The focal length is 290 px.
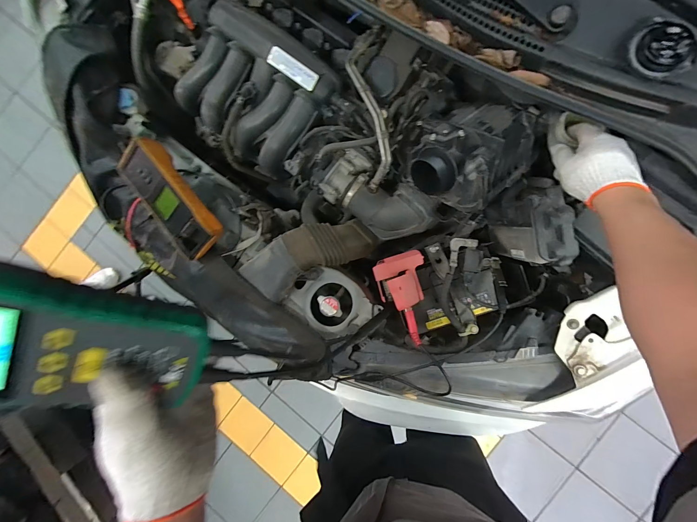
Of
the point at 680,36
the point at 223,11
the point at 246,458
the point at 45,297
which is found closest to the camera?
the point at 45,297

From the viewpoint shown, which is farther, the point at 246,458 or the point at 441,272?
the point at 246,458

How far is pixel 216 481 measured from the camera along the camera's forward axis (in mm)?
1406

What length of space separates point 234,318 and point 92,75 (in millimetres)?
634

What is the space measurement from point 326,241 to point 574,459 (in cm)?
148.2

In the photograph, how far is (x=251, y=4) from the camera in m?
0.61

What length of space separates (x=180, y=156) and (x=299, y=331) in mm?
516

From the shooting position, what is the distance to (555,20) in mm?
378

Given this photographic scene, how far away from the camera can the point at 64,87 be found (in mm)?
634

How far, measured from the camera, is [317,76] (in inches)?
20.38

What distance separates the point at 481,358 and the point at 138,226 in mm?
799

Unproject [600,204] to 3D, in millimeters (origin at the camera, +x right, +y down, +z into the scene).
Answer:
(321, -72, 375)

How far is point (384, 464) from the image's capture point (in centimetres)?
60.9

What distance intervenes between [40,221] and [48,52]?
1227mm

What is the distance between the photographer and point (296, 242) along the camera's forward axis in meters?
0.58

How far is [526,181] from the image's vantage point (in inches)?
21.21

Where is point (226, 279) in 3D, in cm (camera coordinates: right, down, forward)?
(-26.4, 4.1, 63.2)

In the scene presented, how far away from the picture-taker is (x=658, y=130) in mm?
402

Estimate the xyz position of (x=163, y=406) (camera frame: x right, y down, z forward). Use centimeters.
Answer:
(-13.3, 10.5, 21.2)

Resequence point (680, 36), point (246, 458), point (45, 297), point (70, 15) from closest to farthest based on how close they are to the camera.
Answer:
1. point (45, 297)
2. point (680, 36)
3. point (70, 15)
4. point (246, 458)

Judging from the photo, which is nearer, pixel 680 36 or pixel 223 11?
pixel 680 36

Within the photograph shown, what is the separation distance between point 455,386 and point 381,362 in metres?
0.14
